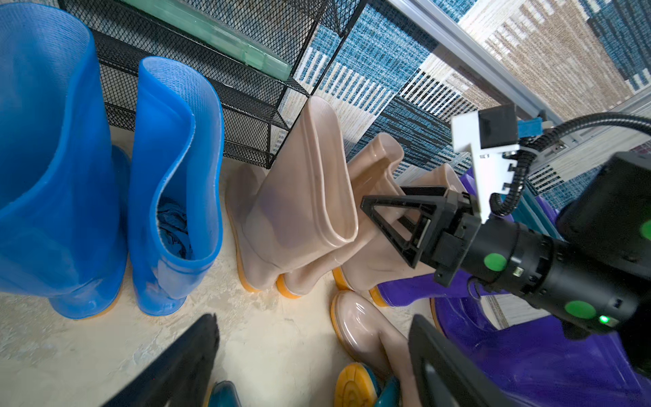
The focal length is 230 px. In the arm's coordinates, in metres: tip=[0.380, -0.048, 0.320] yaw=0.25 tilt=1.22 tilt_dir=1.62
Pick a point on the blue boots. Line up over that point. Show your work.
Blue boots: pixel (71, 159)
Where the gripper would land: (207, 377)
Gap right in the image ≈ -0.130 m
Gap up in the image ≈ 0.074 m
Image right, in the arm's axes = (cos(yaw), sin(yaw)) = (cos(0.25), sin(0.25)) = (0.969, 0.247)
Image up, in the arm's axes = (-sin(yaw), cos(yaw)) = (-0.247, 0.969)
Move = gap right × image right + gap up × image up = -0.130 × (0.969, 0.247) + 0.074 × (-0.247, 0.969) = (-0.144, 0.040) m
Target = tip + move = (0.380, -0.048) + (-0.144, 0.040) = (0.236, -0.008) m
Distance to move = √((-0.144)² + 0.040²) = 0.149 m
Lined up before moving (within 0.02 m)? 0.149 ≥ 0.02, so no
